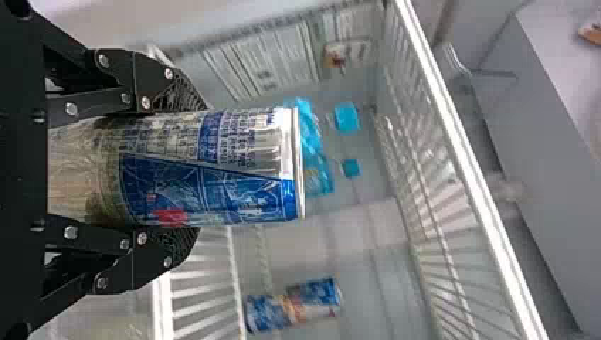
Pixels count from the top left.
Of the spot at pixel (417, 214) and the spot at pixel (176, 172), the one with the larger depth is the spot at pixel (417, 214).
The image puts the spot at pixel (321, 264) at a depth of 22.7 in.
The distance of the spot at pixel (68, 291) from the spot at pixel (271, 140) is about 3.4 in.
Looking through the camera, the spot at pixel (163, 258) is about 5.6 in away.
